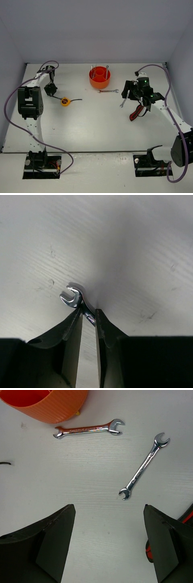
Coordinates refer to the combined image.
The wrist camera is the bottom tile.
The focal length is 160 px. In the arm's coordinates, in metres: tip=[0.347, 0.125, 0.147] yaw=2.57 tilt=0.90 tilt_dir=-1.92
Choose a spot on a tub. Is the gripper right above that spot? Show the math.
Tub: pixel (53, 408)
Spot straight below the gripper: (131, 498)
Error right in the picture ≈ -0.114 m
Error up in the picture ≈ 0.149 m
Picture right, in the arm's axes = (cos(yaw), sin(yaw)) = (cos(2.57), sin(2.57)) = (-0.841, 0.541)
Picture up, in the arm's axes = (-sin(yaw), cos(yaw)) = (-0.541, -0.841)
Move = error right × picture right + error up × picture up = -0.114 × (-0.841, 0.541) + 0.149 × (-0.541, -0.841) = (0.015, -0.187) m
Goal = tip + move = (0.347, 0.125) + (0.015, -0.187) = (0.362, -0.062) m
Distance to move = √(0.015² + (-0.187)²) = 0.188 m
Lined up (within 0.02 m)? 0.188 ≥ 0.02, so no
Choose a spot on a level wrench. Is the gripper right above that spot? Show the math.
Level wrench: pixel (87, 429)
Spot straight below the gripper: (131, 498)
Error right in the picture ≈ -0.084 m
Error up in the picture ≈ 0.135 m
Picture right, in the arm's axes = (cos(yaw), sin(yaw)) = (cos(2.57), sin(2.57)) = (-0.841, 0.541)
Picture up, in the arm's axes = (-sin(yaw), cos(yaw)) = (-0.541, -0.841)
Move = error right × picture right + error up × picture up = -0.084 × (-0.841, 0.541) + 0.135 × (-0.541, -0.841) = (-0.002, -0.159) m
Goal = tip + move = (0.347, 0.125) + (-0.002, -0.159) = (0.345, -0.034) m
Distance to move = √((-0.002)² + (-0.159)²) = 0.159 m
Lined up (within 0.02 m)? 0.159 ≥ 0.02, so no
